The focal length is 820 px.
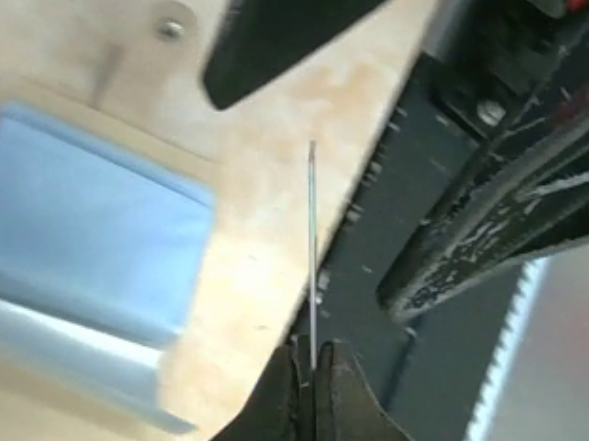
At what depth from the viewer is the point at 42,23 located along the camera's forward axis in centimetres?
33.5

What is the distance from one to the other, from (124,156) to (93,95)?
0.094 feet

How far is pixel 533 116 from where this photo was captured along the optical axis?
0.463ft

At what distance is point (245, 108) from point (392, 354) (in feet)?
0.46

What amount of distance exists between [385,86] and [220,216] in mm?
121

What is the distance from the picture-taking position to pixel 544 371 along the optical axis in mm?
461

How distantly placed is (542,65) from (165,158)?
241 mm

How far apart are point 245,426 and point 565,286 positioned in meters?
0.41

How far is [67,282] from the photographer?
317 mm

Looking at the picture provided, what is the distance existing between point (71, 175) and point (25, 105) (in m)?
0.03

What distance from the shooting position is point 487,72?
0.45m

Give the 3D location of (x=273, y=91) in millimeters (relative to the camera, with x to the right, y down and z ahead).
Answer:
(-10, -60, 390)

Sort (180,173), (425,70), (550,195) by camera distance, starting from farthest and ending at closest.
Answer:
(425,70) > (180,173) > (550,195)

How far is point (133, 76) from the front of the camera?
1.158ft

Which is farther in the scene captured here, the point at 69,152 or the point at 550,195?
the point at 69,152

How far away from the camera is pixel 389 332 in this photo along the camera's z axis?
40.6 centimetres

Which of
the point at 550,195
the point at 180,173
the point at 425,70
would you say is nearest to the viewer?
the point at 550,195

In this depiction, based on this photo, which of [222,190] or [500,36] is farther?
[500,36]

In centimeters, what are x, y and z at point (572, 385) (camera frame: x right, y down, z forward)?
(16.3, 9.7, 47.1)

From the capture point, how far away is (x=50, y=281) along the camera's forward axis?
314mm

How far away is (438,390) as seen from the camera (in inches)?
16.37

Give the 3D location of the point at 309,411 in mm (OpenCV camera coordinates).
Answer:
(2, 26, 108)

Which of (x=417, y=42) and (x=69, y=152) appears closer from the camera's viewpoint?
(x=69, y=152)
